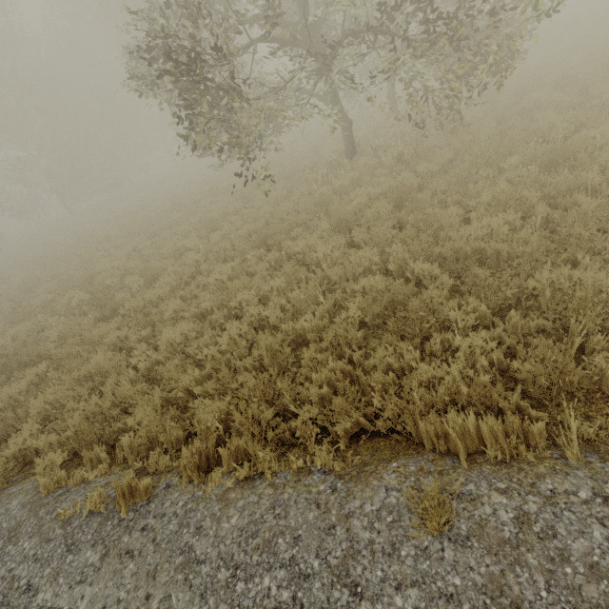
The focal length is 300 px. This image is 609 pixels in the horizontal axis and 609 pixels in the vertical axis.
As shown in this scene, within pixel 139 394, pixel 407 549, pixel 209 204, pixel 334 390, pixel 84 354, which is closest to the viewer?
pixel 407 549

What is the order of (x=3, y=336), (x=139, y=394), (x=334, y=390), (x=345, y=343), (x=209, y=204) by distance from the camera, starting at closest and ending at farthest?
1. (x=334, y=390)
2. (x=345, y=343)
3. (x=139, y=394)
4. (x=3, y=336)
5. (x=209, y=204)

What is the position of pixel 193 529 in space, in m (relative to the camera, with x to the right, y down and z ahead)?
(-1.05, 2.13, 2.88)

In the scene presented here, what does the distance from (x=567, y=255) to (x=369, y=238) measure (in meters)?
3.18

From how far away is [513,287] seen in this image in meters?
4.26

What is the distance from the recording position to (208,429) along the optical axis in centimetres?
404

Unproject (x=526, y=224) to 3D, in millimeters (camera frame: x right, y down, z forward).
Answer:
(3908, -1414, 5355)

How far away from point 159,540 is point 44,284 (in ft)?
42.6

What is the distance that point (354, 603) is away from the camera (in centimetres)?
212

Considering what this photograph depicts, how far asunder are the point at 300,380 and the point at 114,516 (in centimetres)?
261

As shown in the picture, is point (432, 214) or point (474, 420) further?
point (432, 214)

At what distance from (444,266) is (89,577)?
19.9 ft

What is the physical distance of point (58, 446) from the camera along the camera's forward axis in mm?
4867

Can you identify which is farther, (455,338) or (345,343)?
(345,343)

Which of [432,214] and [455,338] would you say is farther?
[432,214]

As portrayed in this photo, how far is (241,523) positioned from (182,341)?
13.5ft

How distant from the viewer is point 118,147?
3109 cm

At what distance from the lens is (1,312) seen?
40.7 feet

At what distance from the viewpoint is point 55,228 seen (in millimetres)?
28078

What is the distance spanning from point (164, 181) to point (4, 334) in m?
23.4

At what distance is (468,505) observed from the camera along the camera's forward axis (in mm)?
2359

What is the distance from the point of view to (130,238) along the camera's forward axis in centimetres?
1439

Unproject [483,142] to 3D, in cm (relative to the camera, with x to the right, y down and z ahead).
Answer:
(486, -439, 824)
